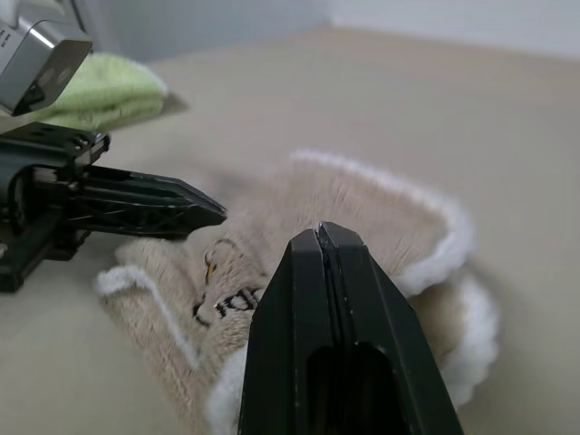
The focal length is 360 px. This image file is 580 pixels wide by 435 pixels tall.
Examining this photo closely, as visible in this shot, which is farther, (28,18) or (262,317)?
(28,18)

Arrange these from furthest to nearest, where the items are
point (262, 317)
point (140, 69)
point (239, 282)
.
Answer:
point (140, 69) → point (239, 282) → point (262, 317)

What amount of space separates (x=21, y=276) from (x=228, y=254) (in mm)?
77

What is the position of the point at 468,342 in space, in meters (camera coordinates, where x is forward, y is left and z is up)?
(0.097, -0.050, -0.034)

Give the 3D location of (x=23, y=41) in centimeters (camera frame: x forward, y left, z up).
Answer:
(13.4, 9.9, 6.7)

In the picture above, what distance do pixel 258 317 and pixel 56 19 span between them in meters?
0.154

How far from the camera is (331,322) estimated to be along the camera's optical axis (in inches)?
2.44

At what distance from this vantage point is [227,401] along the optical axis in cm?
8.4

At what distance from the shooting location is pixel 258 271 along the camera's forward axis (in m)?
0.136

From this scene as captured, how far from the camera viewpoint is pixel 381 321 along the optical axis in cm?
6.1

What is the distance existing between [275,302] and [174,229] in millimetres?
121

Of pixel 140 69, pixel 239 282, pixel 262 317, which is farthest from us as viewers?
pixel 140 69

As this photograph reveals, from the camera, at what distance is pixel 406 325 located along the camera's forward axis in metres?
0.062

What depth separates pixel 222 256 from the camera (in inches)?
5.88

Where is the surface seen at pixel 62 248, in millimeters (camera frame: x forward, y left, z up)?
(170, 107, -15)

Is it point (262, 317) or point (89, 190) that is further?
point (89, 190)

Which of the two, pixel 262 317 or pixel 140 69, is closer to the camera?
pixel 262 317

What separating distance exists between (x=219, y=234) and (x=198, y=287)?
3.2cm

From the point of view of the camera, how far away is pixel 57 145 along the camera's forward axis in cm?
16.1

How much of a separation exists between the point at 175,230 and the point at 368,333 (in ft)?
0.442

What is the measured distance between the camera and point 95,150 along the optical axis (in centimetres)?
19.0

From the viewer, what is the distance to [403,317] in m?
0.063

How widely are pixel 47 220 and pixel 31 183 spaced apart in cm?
1.7
